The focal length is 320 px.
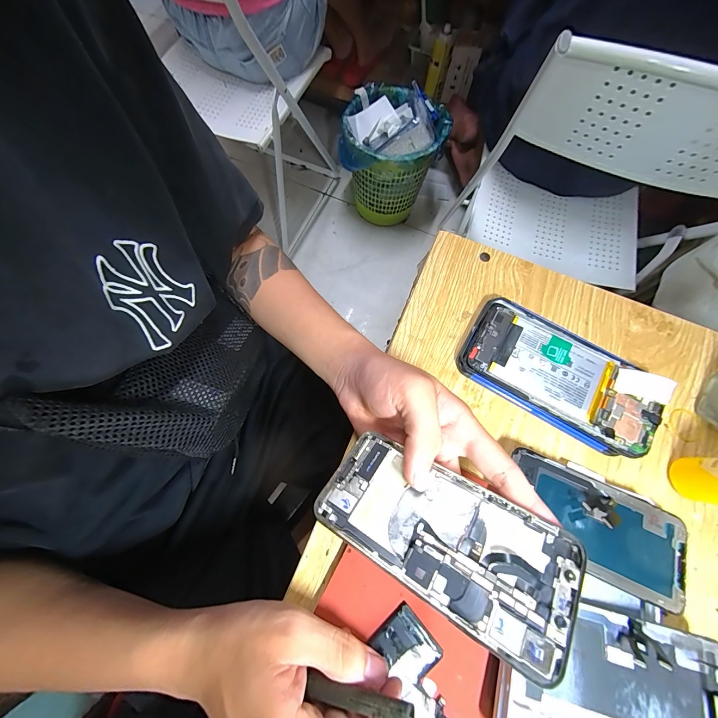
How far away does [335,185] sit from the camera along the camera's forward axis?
51.49 inches

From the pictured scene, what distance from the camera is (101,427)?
0.193 m

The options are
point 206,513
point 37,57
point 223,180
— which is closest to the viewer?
point 37,57

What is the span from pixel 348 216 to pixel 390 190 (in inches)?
9.82

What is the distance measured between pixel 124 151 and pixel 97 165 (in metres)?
0.019

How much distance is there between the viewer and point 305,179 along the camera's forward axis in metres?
1.316

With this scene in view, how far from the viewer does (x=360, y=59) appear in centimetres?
128.3

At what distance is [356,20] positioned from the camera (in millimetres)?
1179

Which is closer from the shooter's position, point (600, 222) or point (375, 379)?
point (375, 379)

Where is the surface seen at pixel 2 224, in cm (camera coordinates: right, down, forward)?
(-17.8, -6.7, 15.8)

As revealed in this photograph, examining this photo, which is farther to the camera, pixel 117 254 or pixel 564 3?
pixel 564 3

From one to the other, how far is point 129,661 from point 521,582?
249 mm

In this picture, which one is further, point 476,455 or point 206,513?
point 206,513

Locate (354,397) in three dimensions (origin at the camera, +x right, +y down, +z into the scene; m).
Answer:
(-0.003, 0.030, 0.250)

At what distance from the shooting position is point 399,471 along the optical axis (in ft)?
0.700

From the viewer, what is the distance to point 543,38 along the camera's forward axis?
58.5 centimetres

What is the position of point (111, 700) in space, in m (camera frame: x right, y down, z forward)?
(-0.452, 0.623, 0.578)

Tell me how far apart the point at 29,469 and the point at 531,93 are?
0.613m

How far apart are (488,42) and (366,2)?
617mm

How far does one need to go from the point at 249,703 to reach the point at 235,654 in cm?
2.6

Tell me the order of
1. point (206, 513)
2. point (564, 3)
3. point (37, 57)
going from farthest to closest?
1. point (564, 3)
2. point (206, 513)
3. point (37, 57)

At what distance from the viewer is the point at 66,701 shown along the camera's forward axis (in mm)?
556

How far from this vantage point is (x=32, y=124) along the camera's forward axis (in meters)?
0.161
